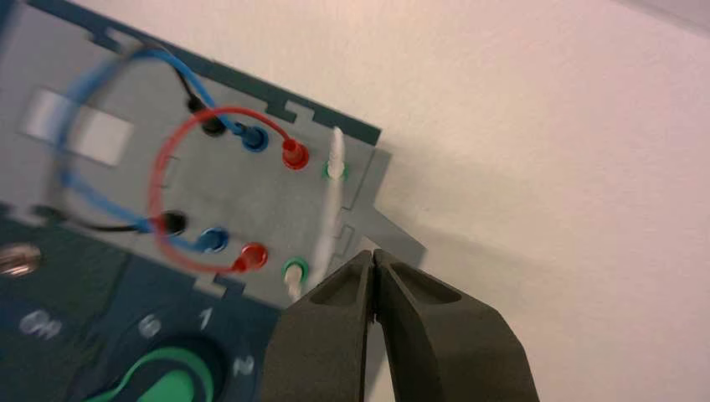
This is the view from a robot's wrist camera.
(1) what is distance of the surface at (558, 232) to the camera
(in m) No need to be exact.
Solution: 0.25 m
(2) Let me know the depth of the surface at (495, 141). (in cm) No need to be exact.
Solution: 26 cm
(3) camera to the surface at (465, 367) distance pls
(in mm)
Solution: 69 mm
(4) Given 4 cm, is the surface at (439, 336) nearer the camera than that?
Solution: no
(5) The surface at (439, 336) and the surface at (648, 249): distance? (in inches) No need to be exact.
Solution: 11 in
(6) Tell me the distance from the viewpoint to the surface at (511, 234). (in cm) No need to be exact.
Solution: 25 cm
